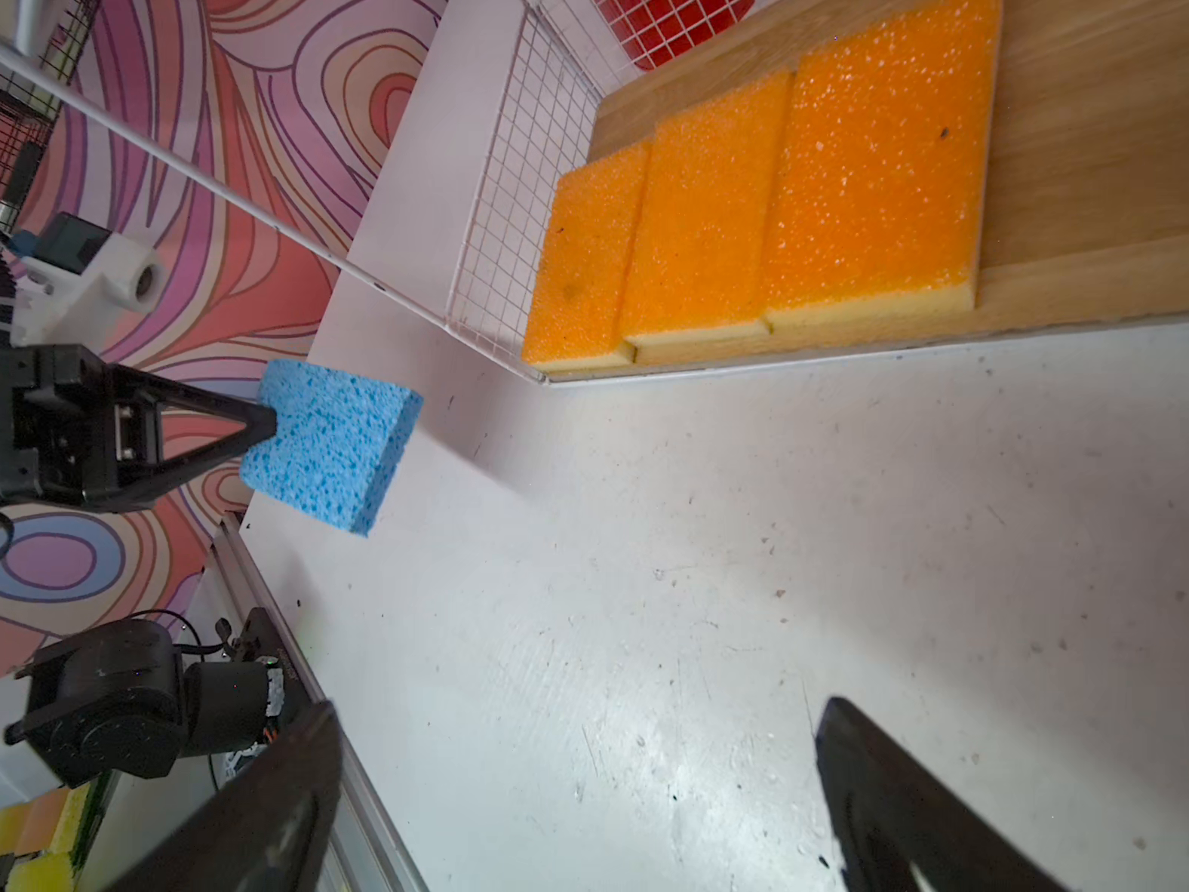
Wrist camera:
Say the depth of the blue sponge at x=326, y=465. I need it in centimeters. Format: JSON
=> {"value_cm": 27.0}
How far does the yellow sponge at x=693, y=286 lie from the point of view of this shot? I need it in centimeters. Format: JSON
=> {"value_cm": 22.7}
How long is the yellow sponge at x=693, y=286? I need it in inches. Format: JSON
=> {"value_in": 4.6}
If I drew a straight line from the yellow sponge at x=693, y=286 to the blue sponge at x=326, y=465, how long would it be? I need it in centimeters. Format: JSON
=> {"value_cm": 20.5}
